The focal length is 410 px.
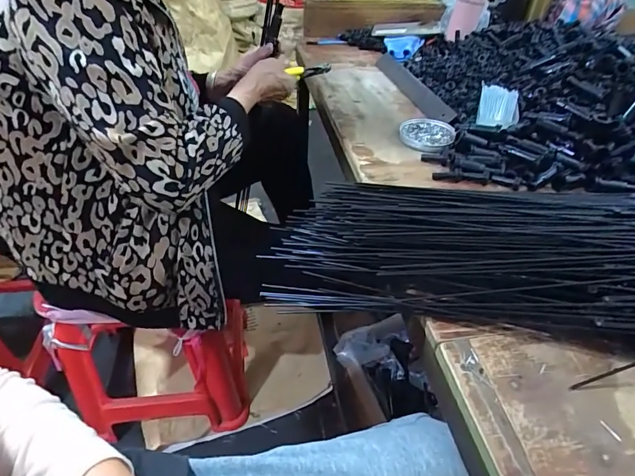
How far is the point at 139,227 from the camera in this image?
0.63 meters

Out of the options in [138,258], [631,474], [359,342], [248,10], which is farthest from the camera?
[248,10]

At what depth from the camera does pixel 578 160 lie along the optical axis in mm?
584

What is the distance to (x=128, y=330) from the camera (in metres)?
1.22

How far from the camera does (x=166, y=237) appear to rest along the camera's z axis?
2.109ft

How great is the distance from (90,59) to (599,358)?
0.60m

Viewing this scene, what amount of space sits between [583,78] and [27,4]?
2.528ft

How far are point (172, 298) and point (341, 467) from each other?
0.45m

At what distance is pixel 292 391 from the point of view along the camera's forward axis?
1.16m

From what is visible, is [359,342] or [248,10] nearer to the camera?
[359,342]

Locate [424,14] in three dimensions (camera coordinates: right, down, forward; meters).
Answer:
(0.260, -0.546, 1.009)

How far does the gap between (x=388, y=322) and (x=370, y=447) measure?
64.6 cm

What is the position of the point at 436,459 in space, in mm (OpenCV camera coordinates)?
(98, 183, 341)

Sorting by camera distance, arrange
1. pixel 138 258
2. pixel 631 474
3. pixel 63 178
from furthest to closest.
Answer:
1. pixel 138 258
2. pixel 63 178
3. pixel 631 474

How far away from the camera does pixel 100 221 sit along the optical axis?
0.61 metres

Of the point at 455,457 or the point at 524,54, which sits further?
the point at 524,54

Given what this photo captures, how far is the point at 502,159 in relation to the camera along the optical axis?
0.59 metres

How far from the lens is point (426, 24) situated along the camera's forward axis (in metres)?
1.02

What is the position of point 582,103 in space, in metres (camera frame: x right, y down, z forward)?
(0.409, -0.208, 0.640)

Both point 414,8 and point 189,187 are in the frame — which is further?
point 414,8

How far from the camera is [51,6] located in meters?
0.44

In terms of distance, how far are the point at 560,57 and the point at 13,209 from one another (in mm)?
916

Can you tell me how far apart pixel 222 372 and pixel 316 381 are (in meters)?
0.32
